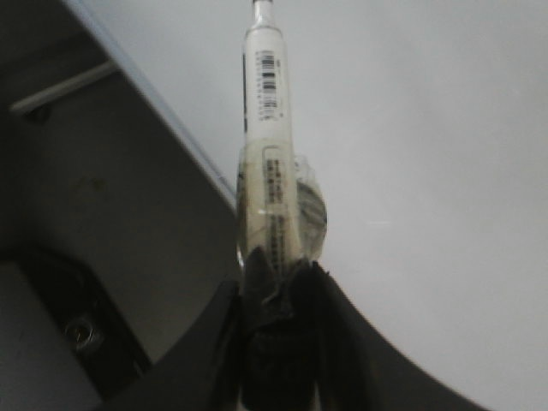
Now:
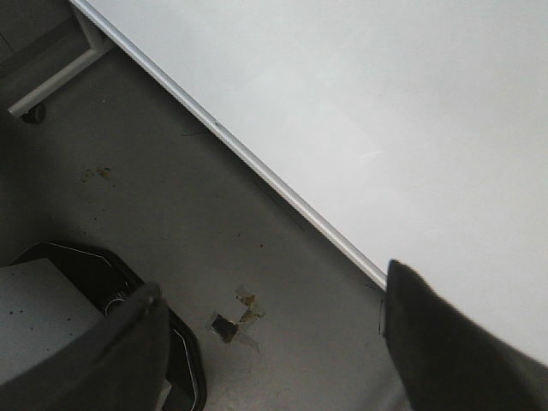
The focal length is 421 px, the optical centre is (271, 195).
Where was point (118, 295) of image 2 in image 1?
[83, 316]
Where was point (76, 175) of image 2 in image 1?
[68, 181]
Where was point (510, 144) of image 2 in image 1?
out of view
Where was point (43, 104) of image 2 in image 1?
[48, 107]
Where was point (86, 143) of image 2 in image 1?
[85, 150]
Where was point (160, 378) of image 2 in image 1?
on the gripper
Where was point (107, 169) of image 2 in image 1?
[101, 181]
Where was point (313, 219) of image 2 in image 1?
hidden
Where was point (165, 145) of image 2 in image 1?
[166, 166]
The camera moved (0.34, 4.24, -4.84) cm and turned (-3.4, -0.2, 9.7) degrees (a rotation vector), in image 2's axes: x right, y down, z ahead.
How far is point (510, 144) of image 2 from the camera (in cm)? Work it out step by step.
Same point in image 1: out of view, so can't triangulate
Depth by eye ~ 33.7 cm
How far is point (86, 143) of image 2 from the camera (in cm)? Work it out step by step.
Same point in image 1: (85, 150)
Lens distortion: small
Corrected for the turn = (85, 150) rotated by (3.4, 0.2, -9.7) degrees = (79, 157)
Shift in y = 157 - 143 = 14 px
Pixels from centre = 157 - 195 = -38 px
Depth = (focal length * move down - pixels from centre * move ahead) / shift = (421 * 4.24 - (-38) * (-4.84)) / 14 = (1785.04 - 183.92) / 14 = 1601.12 / 14 = 114.4 cm
